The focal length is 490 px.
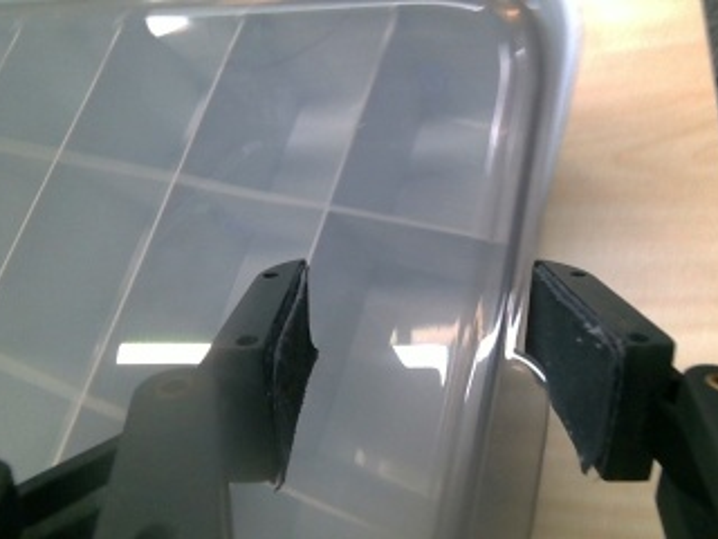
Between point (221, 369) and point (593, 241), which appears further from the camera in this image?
point (593, 241)

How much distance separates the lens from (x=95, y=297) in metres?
0.22

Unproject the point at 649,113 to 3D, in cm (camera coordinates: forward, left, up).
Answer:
(18.5, -11.3, 6.1)

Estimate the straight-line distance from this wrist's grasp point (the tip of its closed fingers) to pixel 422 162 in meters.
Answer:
0.10

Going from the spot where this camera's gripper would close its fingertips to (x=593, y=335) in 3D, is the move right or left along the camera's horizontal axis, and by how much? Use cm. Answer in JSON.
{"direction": "right", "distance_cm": 2.5}

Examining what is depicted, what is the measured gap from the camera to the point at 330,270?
196mm

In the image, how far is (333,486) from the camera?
0.563ft

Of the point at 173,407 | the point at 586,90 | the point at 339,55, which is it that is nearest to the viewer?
the point at 173,407

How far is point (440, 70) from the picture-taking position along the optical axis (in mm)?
200

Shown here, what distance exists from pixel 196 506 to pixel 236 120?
7.92 inches

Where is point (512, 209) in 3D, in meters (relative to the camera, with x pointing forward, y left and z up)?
(0.185, -0.059, 0.023)

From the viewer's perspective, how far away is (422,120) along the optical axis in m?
0.20

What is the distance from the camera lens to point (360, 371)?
184 millimetres

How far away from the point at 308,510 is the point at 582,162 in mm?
166

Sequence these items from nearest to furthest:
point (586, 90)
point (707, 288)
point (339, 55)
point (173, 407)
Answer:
point (173, 407) → point (707, 288) → point (586, 90) → point (339, 55)

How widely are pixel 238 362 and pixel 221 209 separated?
0.15m

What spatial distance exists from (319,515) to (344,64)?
0.18 metres

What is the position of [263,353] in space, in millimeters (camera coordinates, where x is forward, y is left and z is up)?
(74, 14, -13)

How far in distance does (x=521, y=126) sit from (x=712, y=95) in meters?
0.07

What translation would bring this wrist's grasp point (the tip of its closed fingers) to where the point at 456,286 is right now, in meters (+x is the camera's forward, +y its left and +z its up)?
(0.068, -0.023, 0.000)

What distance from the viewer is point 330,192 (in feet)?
0.67

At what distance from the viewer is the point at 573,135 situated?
0.633 feet

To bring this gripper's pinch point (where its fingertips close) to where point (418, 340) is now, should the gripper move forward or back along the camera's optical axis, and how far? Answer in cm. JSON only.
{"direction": "forward", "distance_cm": 6.7}

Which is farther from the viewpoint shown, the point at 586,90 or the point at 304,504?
the point at 586,90

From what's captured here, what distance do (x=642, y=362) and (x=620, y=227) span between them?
12.5cm

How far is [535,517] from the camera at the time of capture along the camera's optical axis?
158mm
